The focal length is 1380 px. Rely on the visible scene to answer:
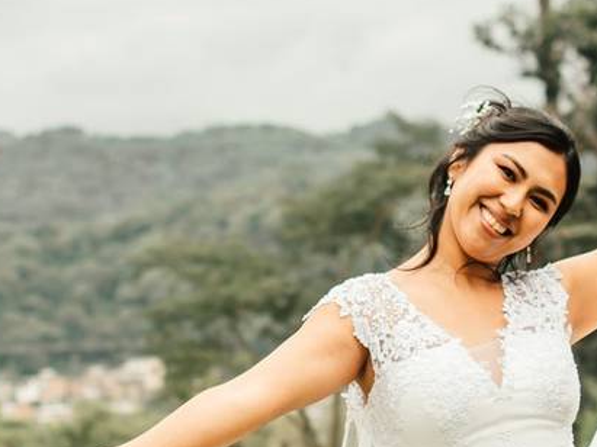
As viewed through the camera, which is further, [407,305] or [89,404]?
[89,404]

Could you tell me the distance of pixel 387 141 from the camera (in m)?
27.3

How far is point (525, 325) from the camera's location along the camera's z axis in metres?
2.51

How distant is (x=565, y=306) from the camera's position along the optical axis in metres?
2.60

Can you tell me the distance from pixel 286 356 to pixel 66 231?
4759 centimetres

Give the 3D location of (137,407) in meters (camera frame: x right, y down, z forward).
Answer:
(-3.45, 3.95, 29.80)

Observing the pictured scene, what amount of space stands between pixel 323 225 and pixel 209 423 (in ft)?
79.8

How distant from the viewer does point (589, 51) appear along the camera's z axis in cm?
2015

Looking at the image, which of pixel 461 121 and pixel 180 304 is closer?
pixel 461 121

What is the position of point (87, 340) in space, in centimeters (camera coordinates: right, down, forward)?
(-621, 345, 4107)

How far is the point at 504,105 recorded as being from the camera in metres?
2.70

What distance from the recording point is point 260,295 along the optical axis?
25783mm

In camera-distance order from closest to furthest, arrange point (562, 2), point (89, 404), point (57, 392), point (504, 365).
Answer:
point (504, 365)
point (562, 2)
point (89, 404)
point (57, 392)

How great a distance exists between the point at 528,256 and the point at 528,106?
333mm

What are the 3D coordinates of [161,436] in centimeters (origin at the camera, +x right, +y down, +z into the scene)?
(-22, 34, 219)

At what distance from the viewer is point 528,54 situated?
818 inches

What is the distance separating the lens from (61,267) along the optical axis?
45817 millimetres

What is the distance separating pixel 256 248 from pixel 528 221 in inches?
1042

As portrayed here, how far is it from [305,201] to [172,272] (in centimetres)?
319

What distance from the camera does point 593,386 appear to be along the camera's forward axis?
61.4 feet

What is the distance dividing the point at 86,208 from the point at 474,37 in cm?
4160

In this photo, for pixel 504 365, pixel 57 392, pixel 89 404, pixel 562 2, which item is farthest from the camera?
pixel 57 392

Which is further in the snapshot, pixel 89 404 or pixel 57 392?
pixel 57 392
